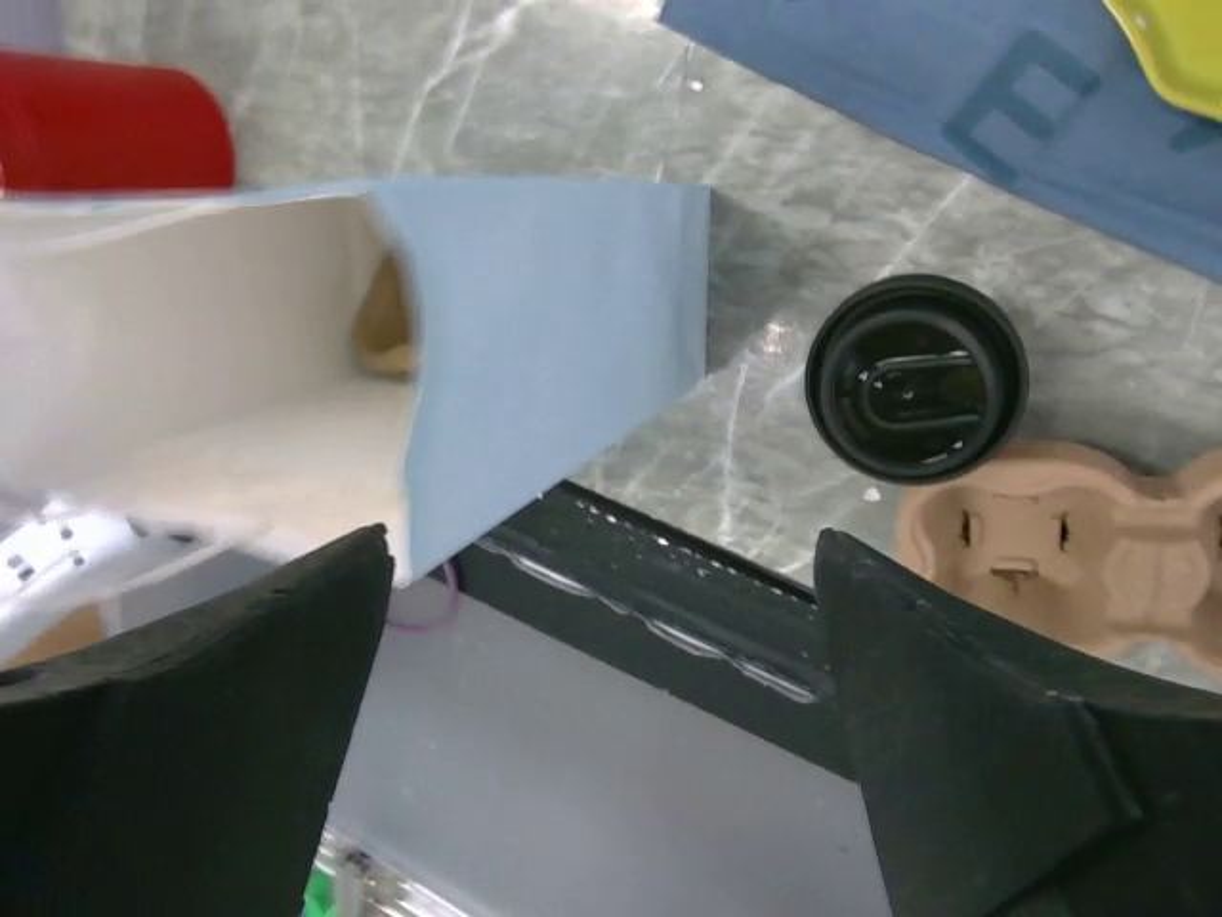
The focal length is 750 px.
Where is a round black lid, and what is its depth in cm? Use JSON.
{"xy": [919, 362], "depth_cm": 29.5}
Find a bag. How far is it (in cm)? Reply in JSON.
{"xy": [222, 362], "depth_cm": 35.9}
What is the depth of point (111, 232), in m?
0.31
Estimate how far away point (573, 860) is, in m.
0.64
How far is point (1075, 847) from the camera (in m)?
0.06
